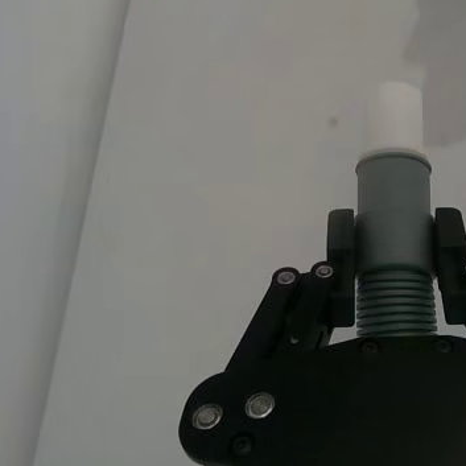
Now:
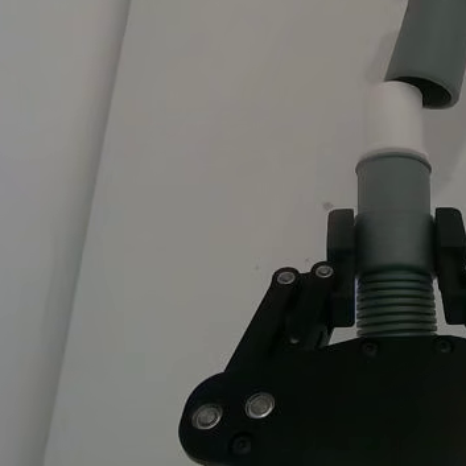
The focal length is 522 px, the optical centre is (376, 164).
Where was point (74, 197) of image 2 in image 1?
[102, 86]
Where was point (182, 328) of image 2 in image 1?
[201, 207]
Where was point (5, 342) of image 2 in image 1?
[38, 213]
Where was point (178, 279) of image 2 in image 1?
[199, 163]
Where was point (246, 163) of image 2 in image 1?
[268, 60]
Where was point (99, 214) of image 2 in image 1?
[126, 103]
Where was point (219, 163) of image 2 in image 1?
[242, 59]
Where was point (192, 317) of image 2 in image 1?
[210, 198]
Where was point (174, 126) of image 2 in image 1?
[200, 23]
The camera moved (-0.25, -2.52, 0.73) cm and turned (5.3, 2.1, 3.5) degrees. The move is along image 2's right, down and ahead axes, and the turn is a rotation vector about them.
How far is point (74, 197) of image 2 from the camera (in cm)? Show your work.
In image 1: (102, 86)
Lens distortion: small
Corrected for the turn = (102, 86) rotated by (-5.3, -2.1, -3.5) degrees = (77, 151)
Shift in y = 151 - 197 = -46 px
Pixels from centre = 151 - 164 = -13 px
Depth = (focal length * move down - pixels from centre * move ahead) / shift = (522 * (-2.52) - (-13) * 0.73) / (-46) = (-1315.44 - (-9.49)) / (-46) = -1305.95 / (-46) = 28.4 cm
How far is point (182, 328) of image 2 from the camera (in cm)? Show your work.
In image 1: (201, 207)
Lens distortion: small
Corrected for the turn = (201, 207) rotated by (-5.3, -2.1, -3.5) degrees = (182, 269)
Shift in y = 269 - 328 = -59 px
Pixels from centre = 269 - 164 = 105 px
Depth = (focal length * move down - pixels from centre * move ahead) / shift = (522 * (-2.52) - 105 * 0.73) / (-59) = (-1315.44 - 76.65) / (-59) = -1392.09 / (-59) = 23.6 cm
